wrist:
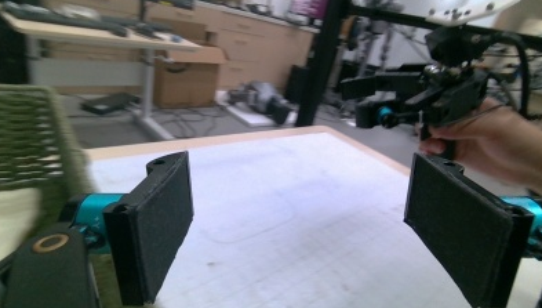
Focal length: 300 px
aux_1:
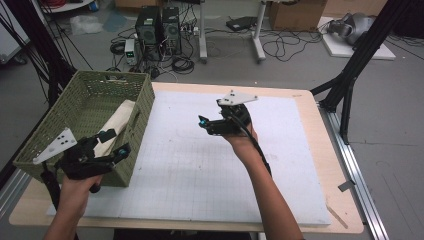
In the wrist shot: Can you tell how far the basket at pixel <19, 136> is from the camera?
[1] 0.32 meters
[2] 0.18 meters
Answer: [1] 0.32 meters
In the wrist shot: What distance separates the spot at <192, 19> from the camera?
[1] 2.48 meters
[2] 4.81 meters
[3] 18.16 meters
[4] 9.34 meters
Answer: [1] 2.48 meters
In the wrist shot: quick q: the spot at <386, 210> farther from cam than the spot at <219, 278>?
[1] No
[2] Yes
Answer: [2] Yes
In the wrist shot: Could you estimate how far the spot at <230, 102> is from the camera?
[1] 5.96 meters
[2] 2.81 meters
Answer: [2] 2.81 meters
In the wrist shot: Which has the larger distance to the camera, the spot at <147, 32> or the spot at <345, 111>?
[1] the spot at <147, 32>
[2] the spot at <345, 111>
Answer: [2] the spot at <345, 111>
